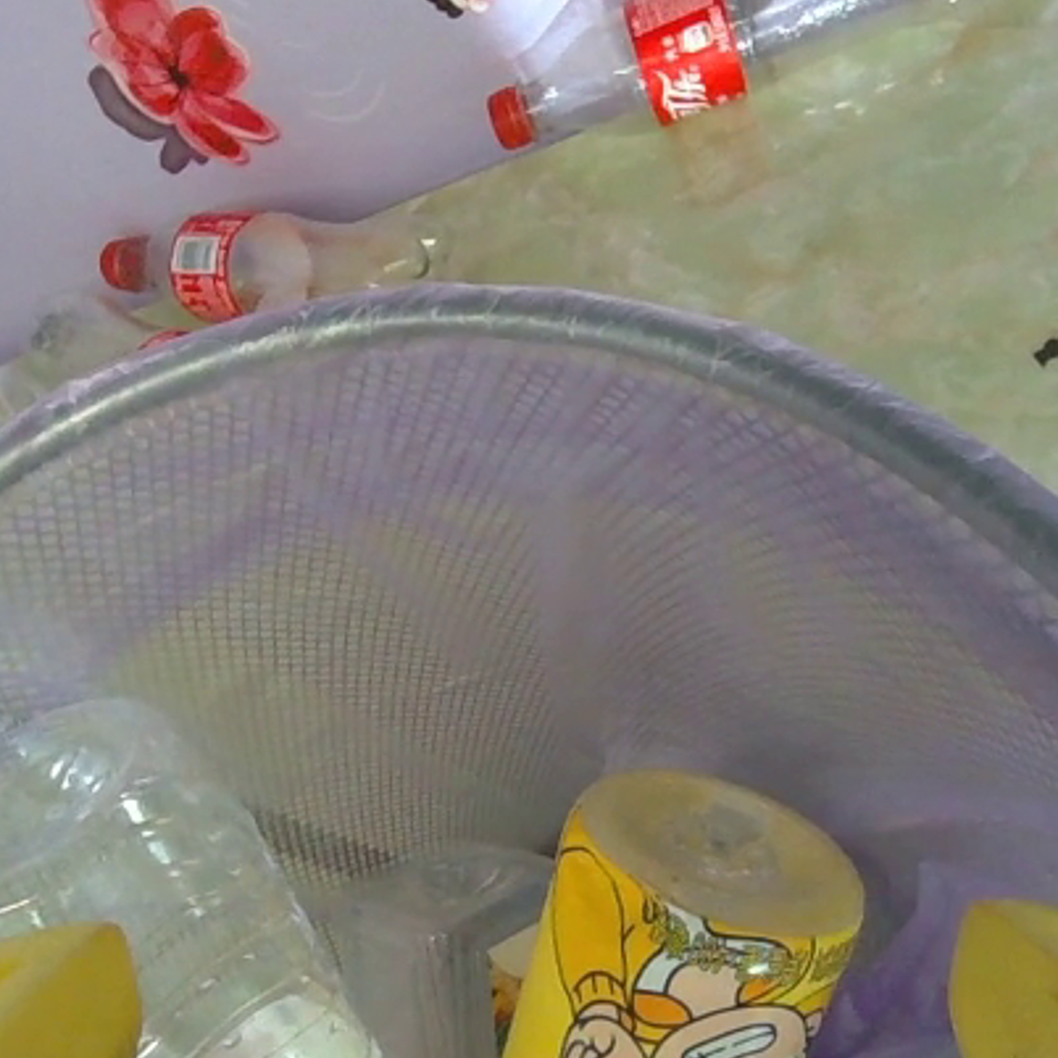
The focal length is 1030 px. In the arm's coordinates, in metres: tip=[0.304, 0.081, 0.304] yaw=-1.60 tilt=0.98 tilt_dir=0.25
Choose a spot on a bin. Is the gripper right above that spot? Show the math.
Bin: at (448, 556)
Going straight down, the gripper lands at: (824, 1039)
Offset right in the picture ≈ -0.052 m
Offset up in the picture ≈ 0.092 m
Picture right, in the arm's axes = (cos(yaw), sin(yaw)) = (cos(-1.60), sin(-1.60)) = (-0.029, -1.000)
Picture up, in the arm's axes = (-sin(yaw), cos(yaw)) = (1.000, -0.029)
Move = offset right × picture right + offset up × picture up = -0.052 × (-0.029, -1.000) + 0.092 × (1.000, -0.029) = (0.094, 0.049) m
Target = tip + move = (0.304, 0.081) + (0.094, 0.049) = (0.398, 0.130) m
Distance to move = √(0.094² + 0.049²) = 0.106 m
Lined up (within 0.02 m)? 0.106 ≥ 0.02, so no
